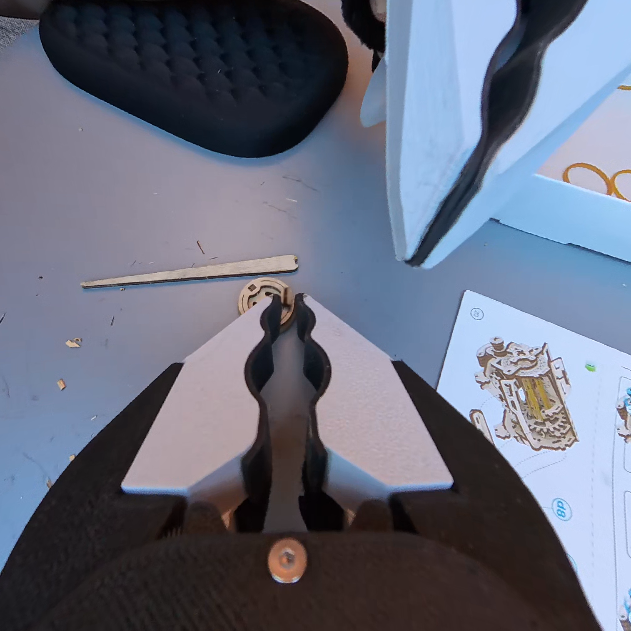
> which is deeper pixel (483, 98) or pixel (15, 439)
Pixel (15, 439)
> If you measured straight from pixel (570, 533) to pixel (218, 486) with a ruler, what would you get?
15.0 cm
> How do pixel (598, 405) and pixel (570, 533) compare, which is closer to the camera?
Pixel (570, 533)
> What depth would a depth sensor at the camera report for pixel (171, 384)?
8.5 cm
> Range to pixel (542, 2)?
8.8 cm
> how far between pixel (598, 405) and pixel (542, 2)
15.7 cm
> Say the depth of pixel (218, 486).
6.4 cm
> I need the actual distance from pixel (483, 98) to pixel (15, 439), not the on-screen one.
19.2 cm
